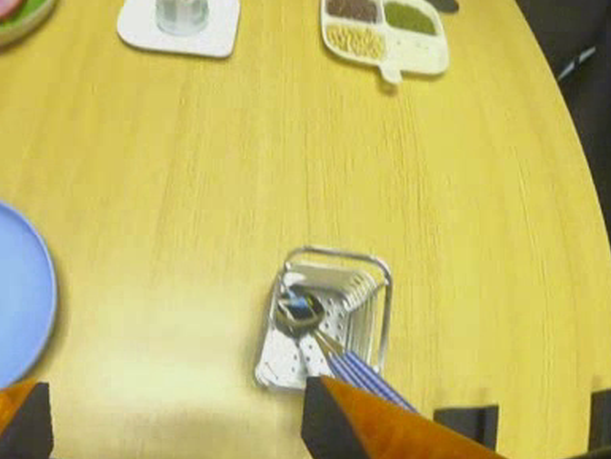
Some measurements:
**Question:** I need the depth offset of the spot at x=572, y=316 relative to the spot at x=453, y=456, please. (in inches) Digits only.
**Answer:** 14.0

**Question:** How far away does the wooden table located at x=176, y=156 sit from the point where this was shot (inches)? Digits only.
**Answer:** 18.4

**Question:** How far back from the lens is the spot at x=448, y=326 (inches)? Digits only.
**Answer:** 17.1

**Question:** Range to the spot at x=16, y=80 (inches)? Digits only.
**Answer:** 19.1

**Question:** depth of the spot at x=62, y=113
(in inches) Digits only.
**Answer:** 18.6

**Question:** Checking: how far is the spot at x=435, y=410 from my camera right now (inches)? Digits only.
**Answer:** 15.8

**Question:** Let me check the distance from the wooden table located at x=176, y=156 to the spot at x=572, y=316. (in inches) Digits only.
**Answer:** 16.7

